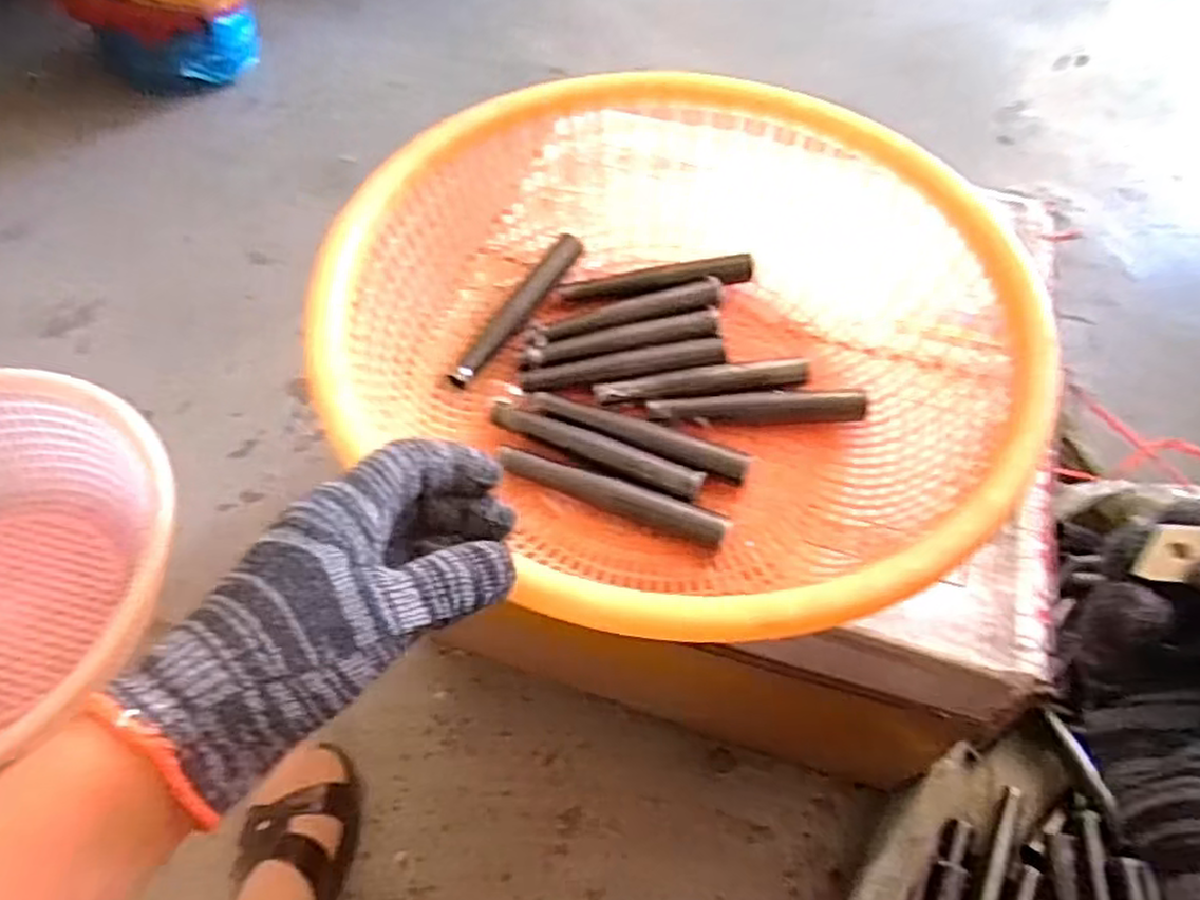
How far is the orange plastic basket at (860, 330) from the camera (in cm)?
49.3
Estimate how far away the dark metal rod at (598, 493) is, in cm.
49.1
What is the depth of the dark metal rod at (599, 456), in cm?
50.2
